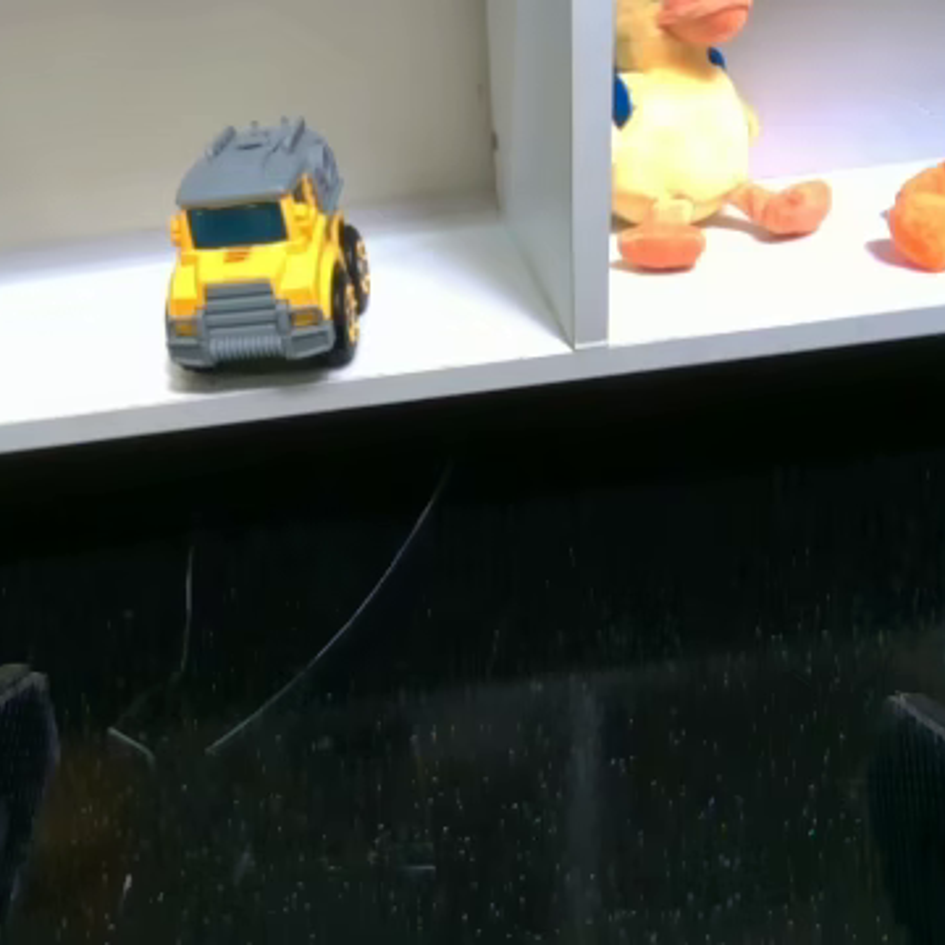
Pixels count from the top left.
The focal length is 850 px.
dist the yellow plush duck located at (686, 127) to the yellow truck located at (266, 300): 18.8 centimetres
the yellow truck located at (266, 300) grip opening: 7.0 centimetres
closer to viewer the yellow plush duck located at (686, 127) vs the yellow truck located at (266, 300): the yellow truck
